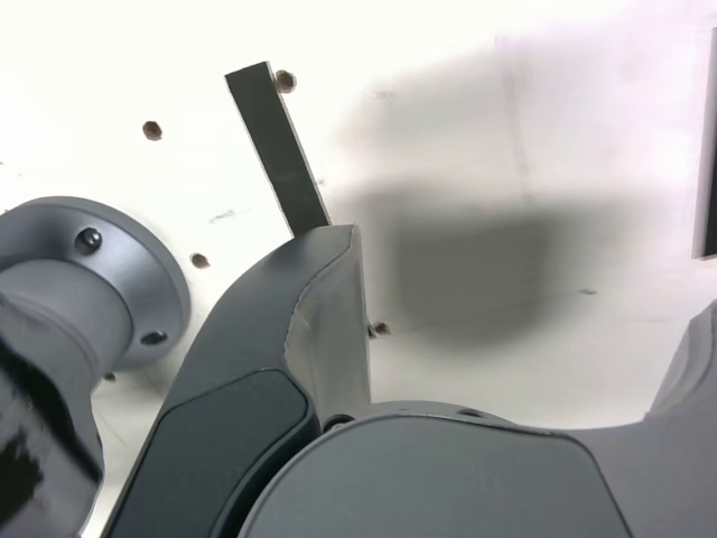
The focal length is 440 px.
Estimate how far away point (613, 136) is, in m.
0.19
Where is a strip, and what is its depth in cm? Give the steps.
Location: (276, 146)
Endpoints: (259, 157), (298, 140)
Apparent size = sqrt((298 - 259)^2 + (157 - 140)^2) = 43 px
Actual size ≈ 2.0 cm
Depth = focal length * actual size / apparent size = 440 * 2.0 / 43 = 20.5 cm
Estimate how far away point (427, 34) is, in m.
0.17
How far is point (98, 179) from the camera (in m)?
0.20
